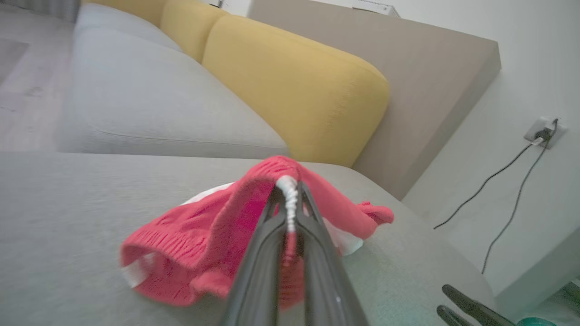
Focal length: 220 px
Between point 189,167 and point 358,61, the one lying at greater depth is point 358,61.
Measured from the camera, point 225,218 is 119 mm away.
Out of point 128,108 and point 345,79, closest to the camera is point 128,108.
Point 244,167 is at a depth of 415 mm.
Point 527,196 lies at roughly 755 mm from the camera.
